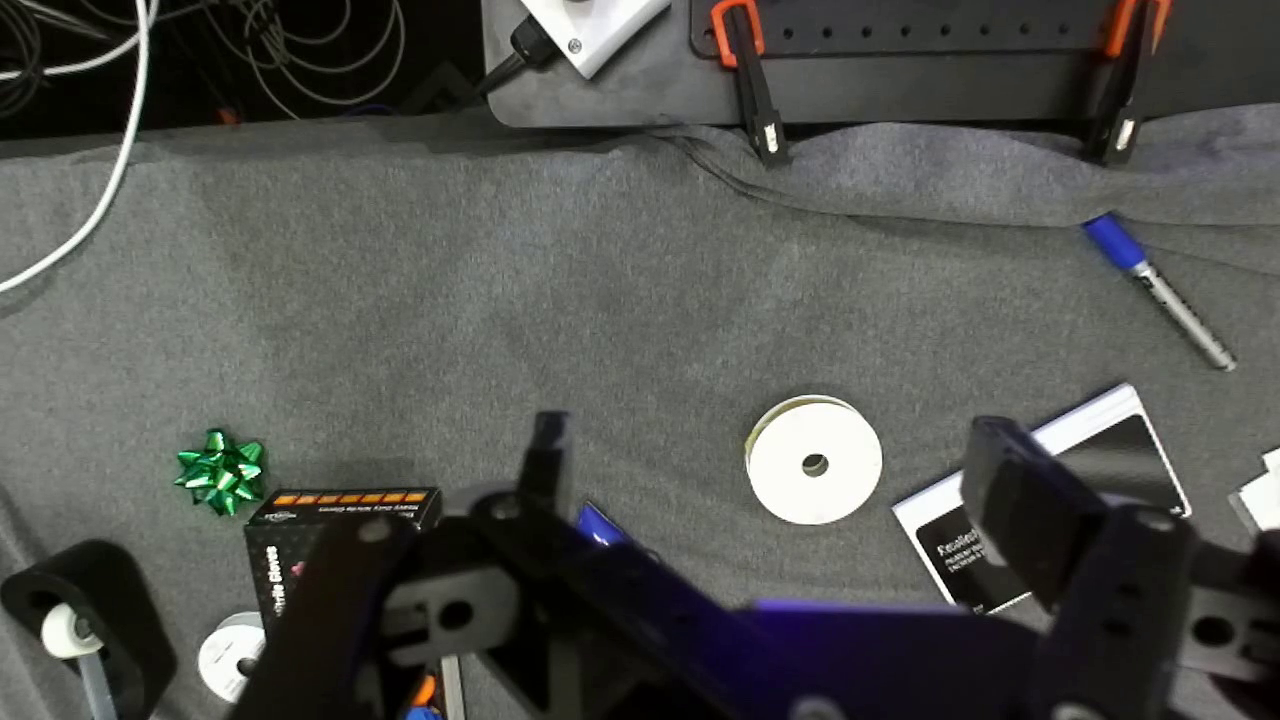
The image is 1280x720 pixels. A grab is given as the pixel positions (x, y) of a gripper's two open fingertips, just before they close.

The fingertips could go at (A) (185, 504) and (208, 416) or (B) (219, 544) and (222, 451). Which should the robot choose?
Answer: A

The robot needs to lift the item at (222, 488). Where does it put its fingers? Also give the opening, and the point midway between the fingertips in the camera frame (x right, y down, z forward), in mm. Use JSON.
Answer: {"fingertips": [[183, 435], [250, 520]], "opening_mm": 86, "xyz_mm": [-339, 93, 589]}

